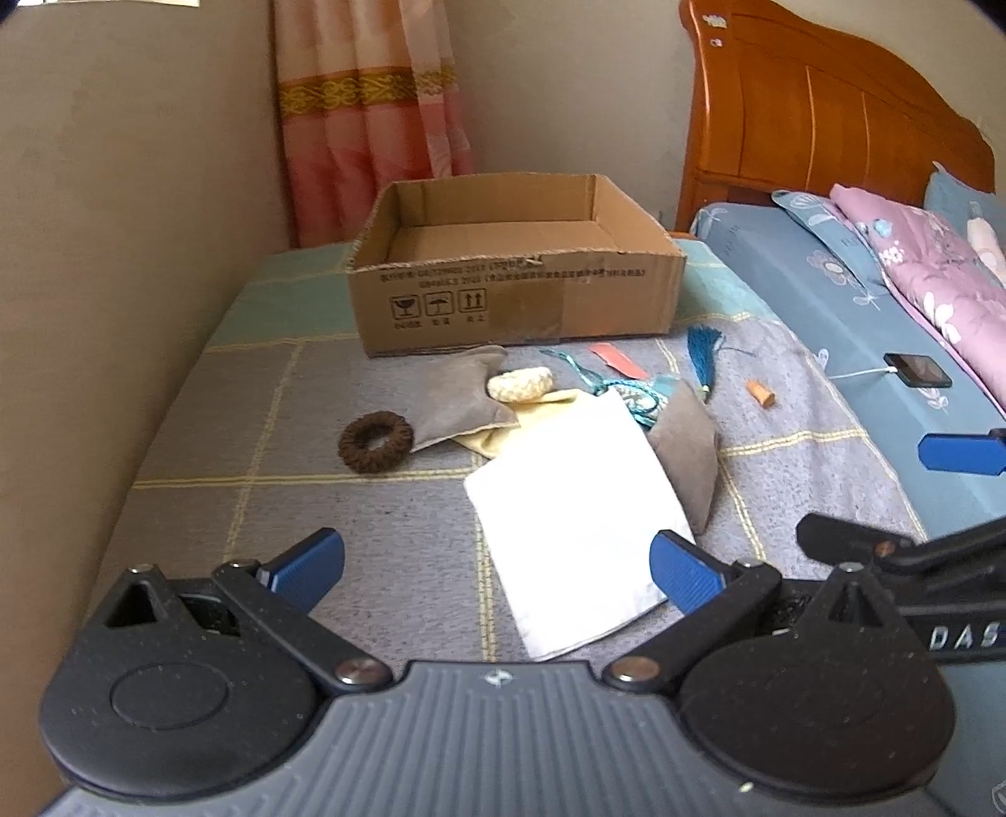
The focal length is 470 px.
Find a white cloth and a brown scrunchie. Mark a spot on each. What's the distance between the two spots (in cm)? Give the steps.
White cloth: pixel (571, 506), depth ≈ 22.4 cm
Brown scrunchie: pixel (361, 432), depth ≈ 28.5 cm
Offset in the image plane ≈ 12.6 cm
Depth offset = 28.5 - 22.4 = 6.1 cm
Straight-line distance = √(offset in the image plane² + depth offset²) = √(12.6² + 6.1²) = 14.0 cm
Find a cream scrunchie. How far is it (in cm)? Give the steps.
Pixel: (522, 384)
Opposite edges: (487, 391), (552, 380)
Span in the image = √((552 - 487)² + (391 - 380)²) = 66 px
Actual span ≈ 4.0 cm
Distance = focal length · actual span / span in the image = 470 · 4.0 / 66 = 28.5 cm
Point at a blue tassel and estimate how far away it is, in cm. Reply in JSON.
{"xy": [703, 339], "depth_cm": 36.2}
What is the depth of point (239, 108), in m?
0.455
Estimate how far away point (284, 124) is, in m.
0.600
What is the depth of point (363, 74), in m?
0.574
